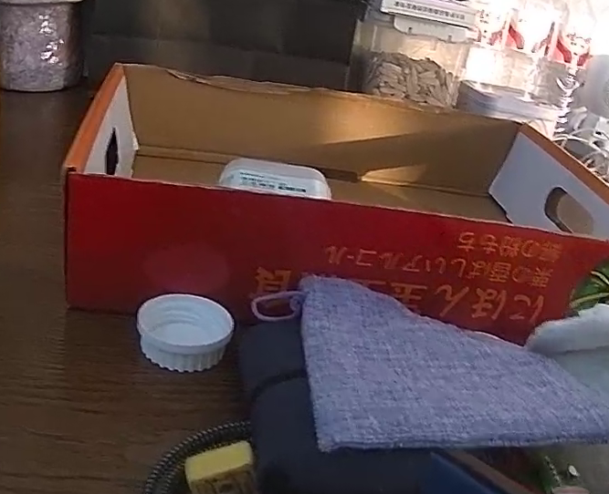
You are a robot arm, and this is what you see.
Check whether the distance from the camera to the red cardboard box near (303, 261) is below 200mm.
no

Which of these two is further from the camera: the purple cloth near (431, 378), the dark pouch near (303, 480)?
Between the purple cloth near (431, 378) and the dark pouch near (303, 480), the object deeper in the scene is the purple cloth.

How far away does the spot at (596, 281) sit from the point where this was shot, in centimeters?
The spot at (596, 281) is at a depth of 34.4cm.

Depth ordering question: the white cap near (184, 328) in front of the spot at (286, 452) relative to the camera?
no

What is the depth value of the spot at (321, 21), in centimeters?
The spot at (321, 21) has a depth from the camera of 64.5cm.

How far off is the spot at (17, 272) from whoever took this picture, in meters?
Along the camera's viewing axis, the spot at (17, 272) is 0.336m out.

